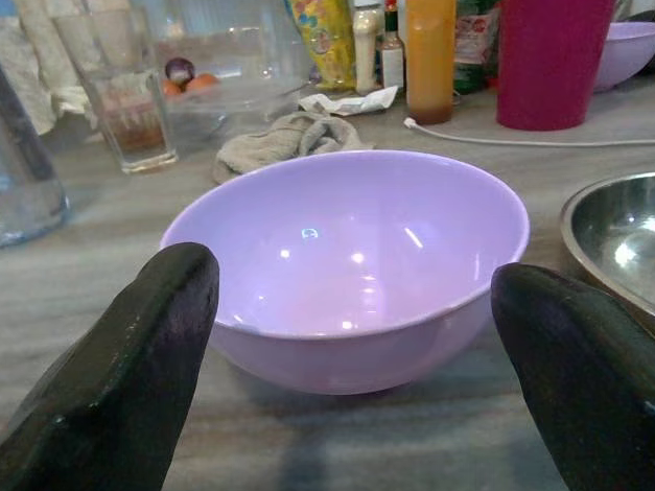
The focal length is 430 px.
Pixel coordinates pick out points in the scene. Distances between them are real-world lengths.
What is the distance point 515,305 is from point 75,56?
429mm

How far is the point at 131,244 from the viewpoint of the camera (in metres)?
0.302

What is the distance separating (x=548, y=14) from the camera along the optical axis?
35.0 centimetres

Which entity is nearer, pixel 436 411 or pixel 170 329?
pixel 170 329

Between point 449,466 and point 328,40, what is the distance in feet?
1.881

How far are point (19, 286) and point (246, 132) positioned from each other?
0.819 feet

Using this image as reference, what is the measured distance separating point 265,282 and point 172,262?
0.416ft

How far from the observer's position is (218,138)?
0.460m

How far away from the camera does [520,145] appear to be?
0.373 meters

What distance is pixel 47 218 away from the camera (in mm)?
339

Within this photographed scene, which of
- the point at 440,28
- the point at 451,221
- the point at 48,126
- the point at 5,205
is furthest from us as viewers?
the point at 48,126

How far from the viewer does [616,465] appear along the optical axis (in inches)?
2.39

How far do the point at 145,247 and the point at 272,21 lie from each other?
0.464m

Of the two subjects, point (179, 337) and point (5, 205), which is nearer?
point (179, 337)

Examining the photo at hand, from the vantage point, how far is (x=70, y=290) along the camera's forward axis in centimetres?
26.0

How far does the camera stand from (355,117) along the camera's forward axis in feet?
1.674

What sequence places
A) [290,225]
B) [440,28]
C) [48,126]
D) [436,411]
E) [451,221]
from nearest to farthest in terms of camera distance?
[436,411] < [451,221] < [290,225] < [440,28] < [48,126]

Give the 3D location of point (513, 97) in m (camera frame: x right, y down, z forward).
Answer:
(0.178, -0.141, 0.401)

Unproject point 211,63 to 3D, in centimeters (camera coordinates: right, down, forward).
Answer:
(-16.2, -25.6, 59.2)

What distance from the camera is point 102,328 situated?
0.213 feet

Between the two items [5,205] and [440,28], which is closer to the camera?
[5,205]

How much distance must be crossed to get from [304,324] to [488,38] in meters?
0.468

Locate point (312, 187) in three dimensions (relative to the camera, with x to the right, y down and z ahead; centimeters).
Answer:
(-0.8, -3.2, 23.4)
